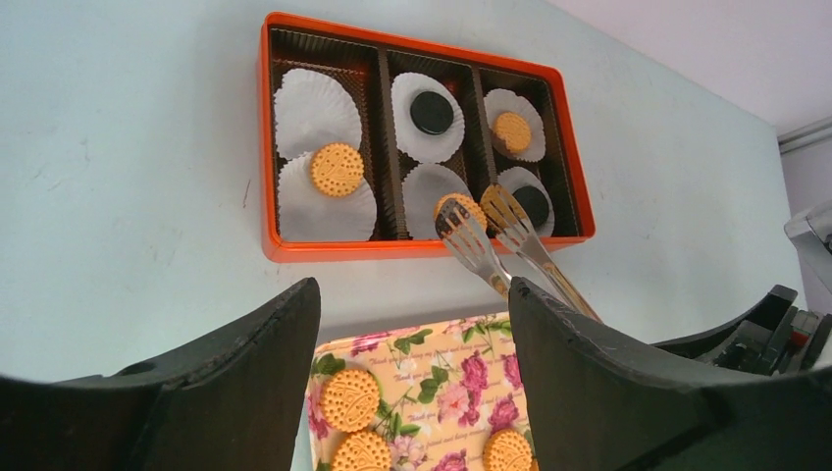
| sideways alignment to the golden cookie located at (350, 397) | 5.2 cm left |
| side offset from the gripper to the orange box located at (494, 66) | 8.4 cm right |
| the orange box located at (494, 66) along-axis offset from the fingertips | 34.1 cm |
